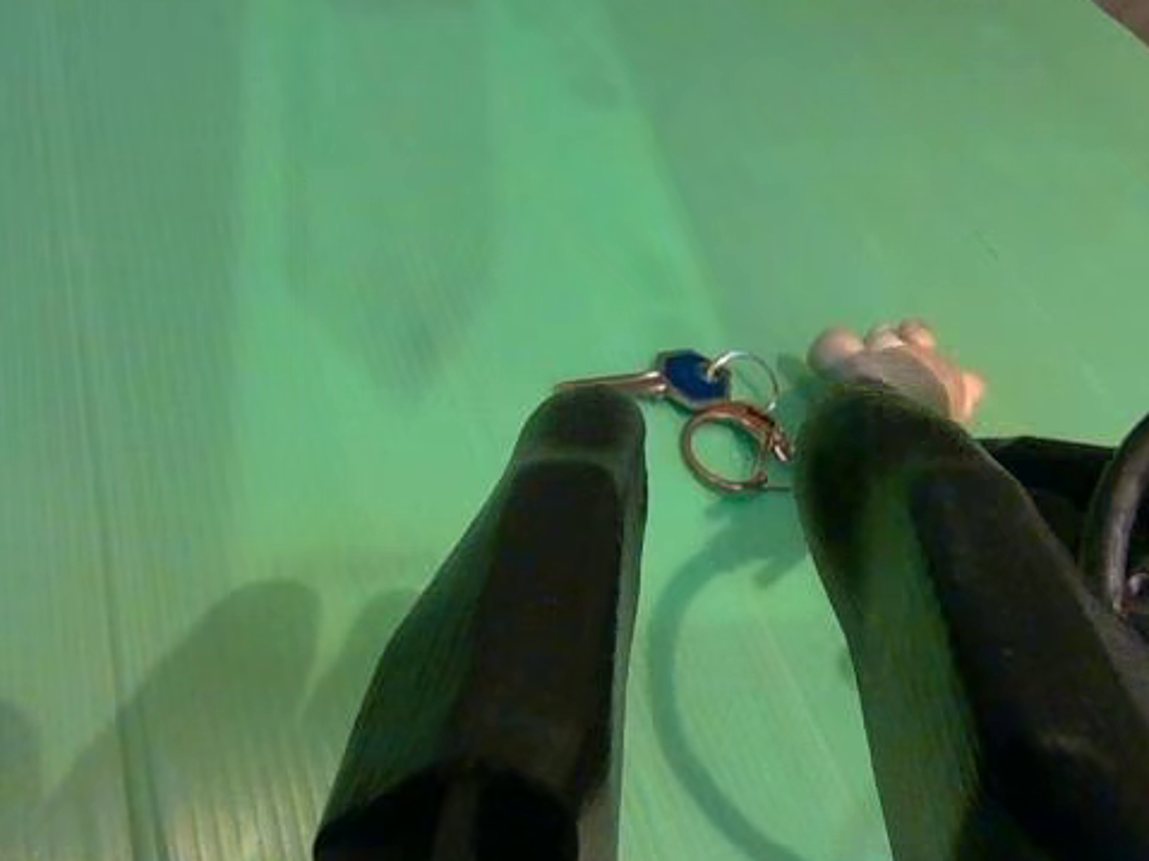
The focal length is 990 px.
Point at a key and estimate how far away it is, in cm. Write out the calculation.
Location: (682, 380)
Opposite edges: (576, 381), (730, 381)
Apparent size = 730 - 576 = 154 px
Physical size: about 3.9 cm
Depth = focal length * physical size / apparent size = 990 * 3.9 / 154 = 25.1 cm
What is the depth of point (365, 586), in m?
0.18
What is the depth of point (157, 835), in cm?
15.0
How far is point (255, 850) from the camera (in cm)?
15.3
